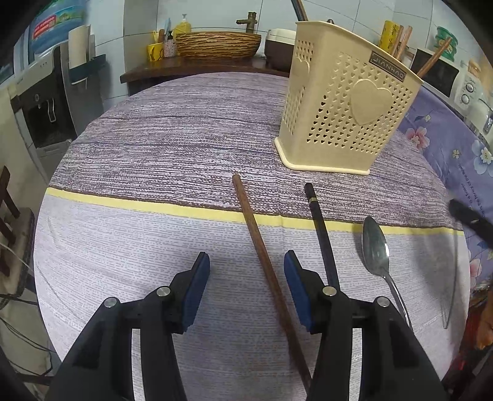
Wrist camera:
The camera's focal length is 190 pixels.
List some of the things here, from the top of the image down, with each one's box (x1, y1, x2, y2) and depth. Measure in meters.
1. beige plastic basket: [275, 21, 422, 175]; 0.132 m
2. brown wooden chopstick: [233, 174, 312, 394]; 0.096 m
3. black chopstick: [304, 183, 340, 291]; 0.141 m
4. metal spoon: [362, 216, 412, 330]; 0.135 m

